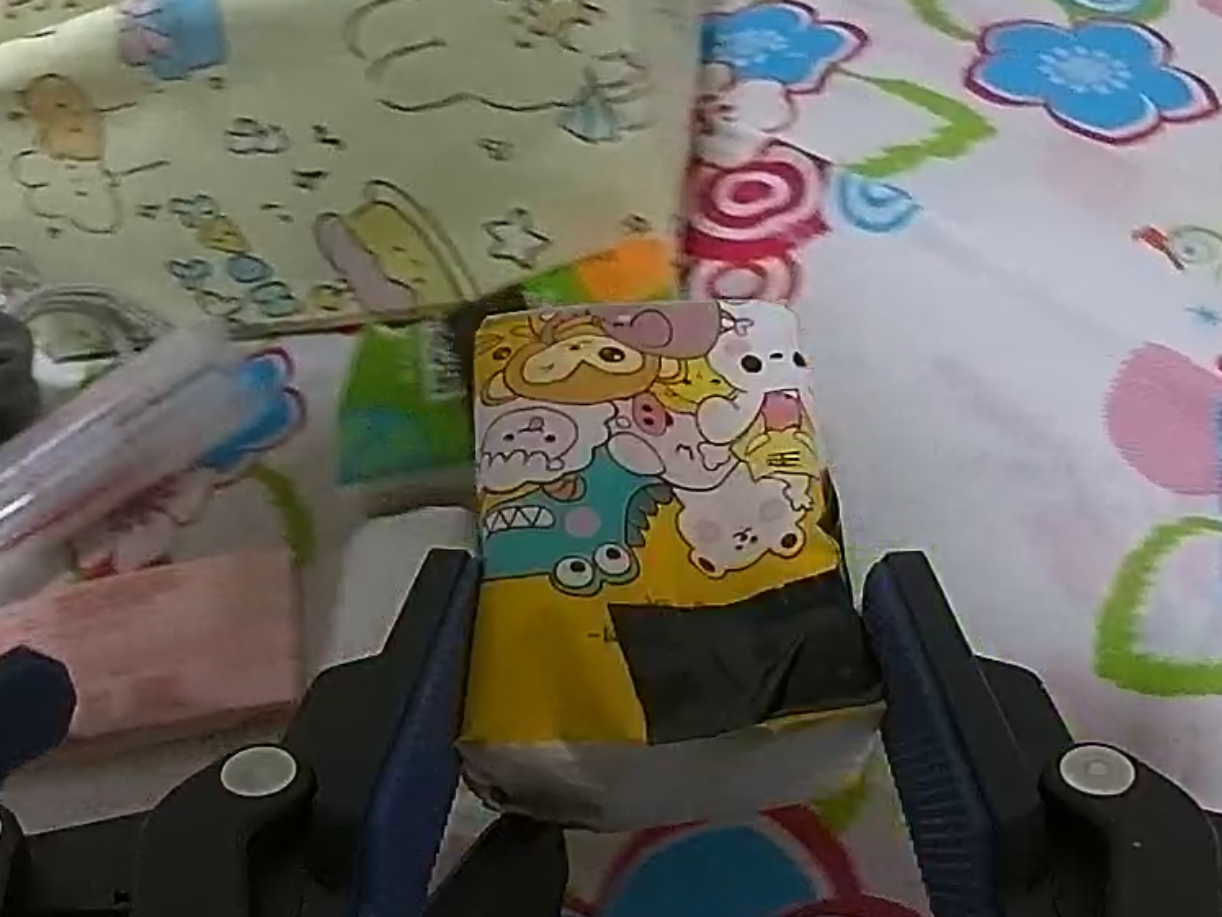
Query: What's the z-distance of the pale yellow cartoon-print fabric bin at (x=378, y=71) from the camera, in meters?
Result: around 0.193 meters
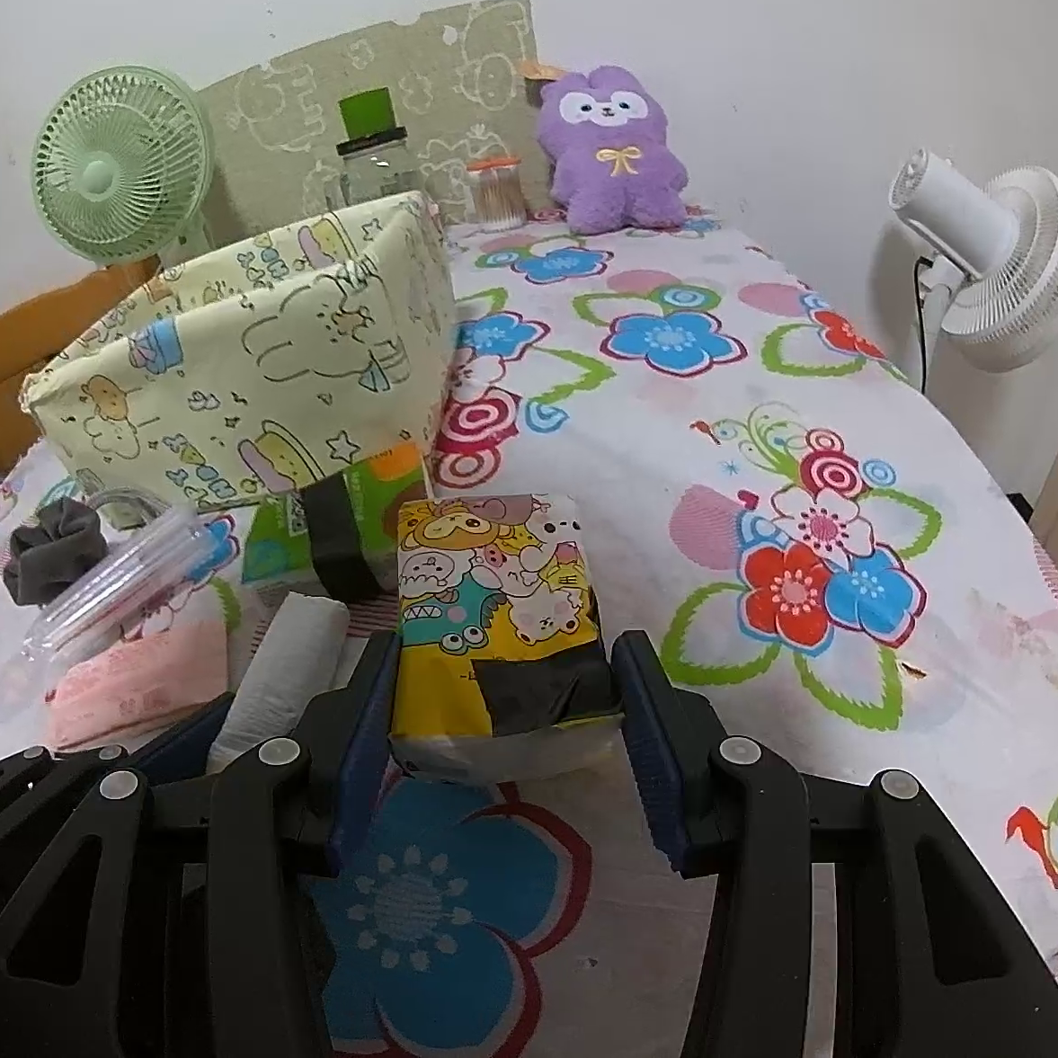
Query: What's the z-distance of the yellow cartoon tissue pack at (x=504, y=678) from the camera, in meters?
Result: around 0.109 meters
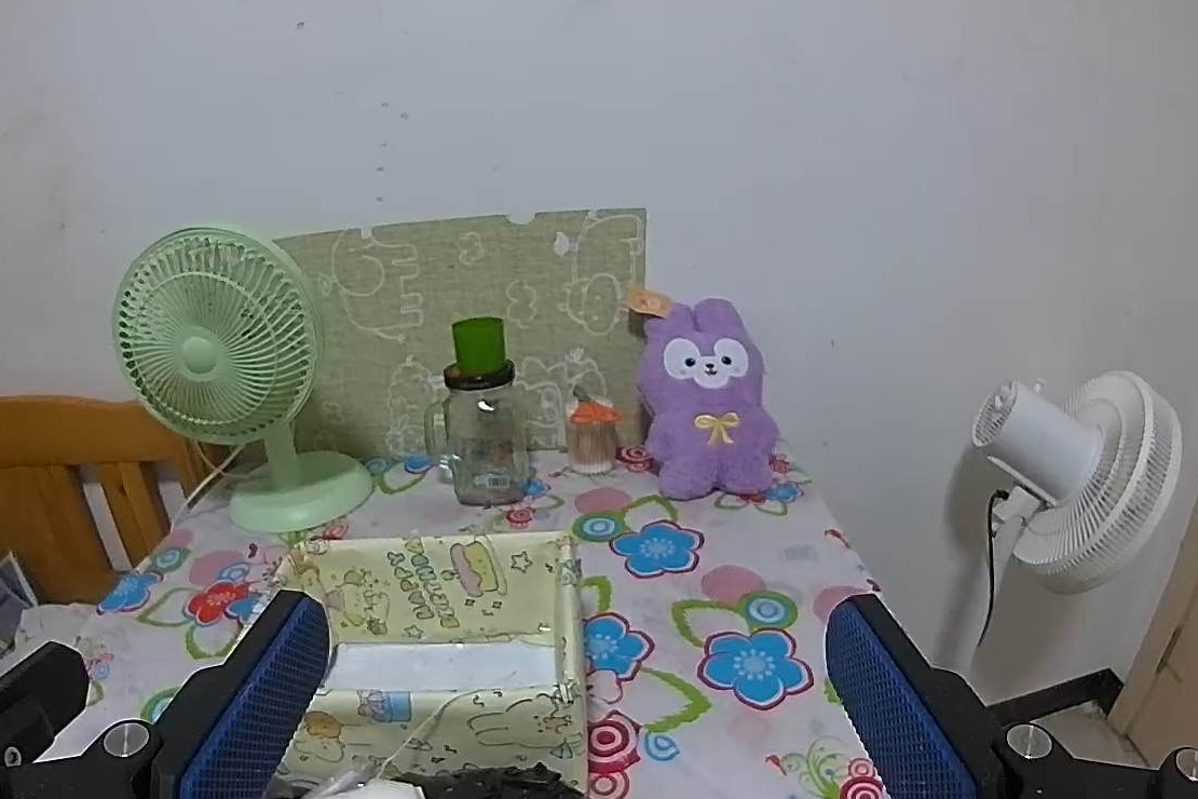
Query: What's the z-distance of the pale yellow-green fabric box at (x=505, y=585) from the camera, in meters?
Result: around 0.445 meters
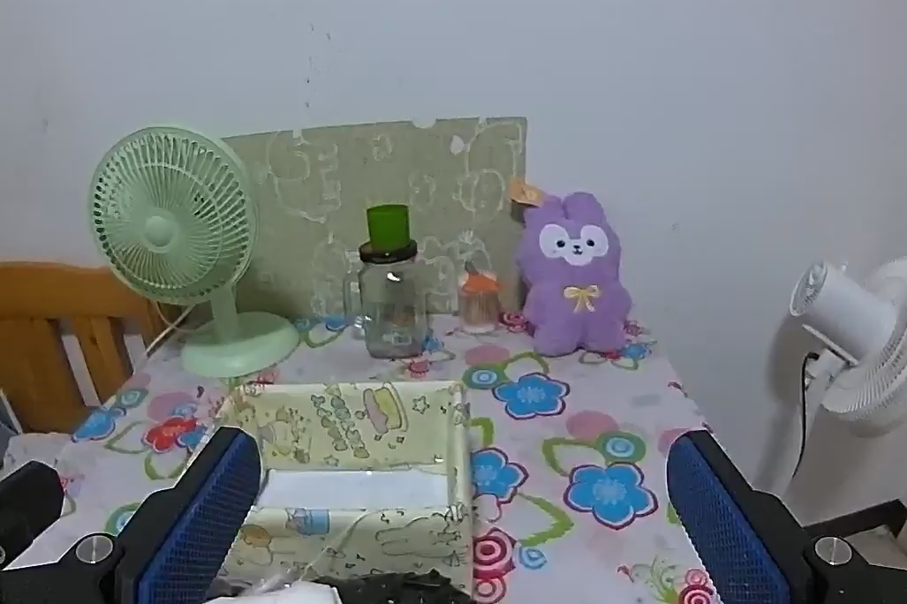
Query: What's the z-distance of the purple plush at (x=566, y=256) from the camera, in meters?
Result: around 0.671 meters
